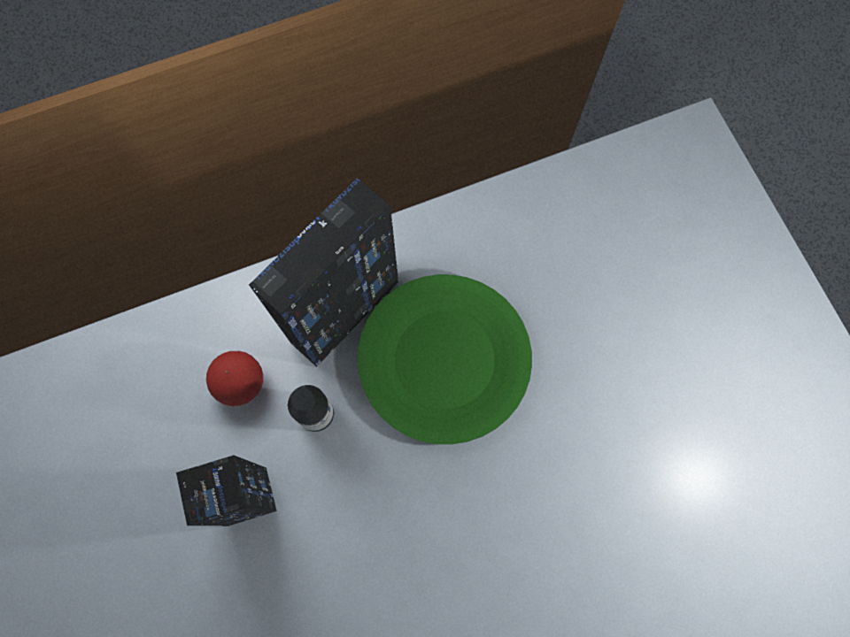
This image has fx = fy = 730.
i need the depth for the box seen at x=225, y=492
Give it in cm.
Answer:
89.1
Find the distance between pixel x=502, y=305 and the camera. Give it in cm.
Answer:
114.4
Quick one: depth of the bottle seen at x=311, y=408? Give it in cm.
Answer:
99.9
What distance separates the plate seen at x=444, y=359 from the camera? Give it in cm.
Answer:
113.5
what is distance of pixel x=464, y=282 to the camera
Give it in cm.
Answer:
115.4
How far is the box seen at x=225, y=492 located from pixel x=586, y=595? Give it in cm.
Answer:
53.3
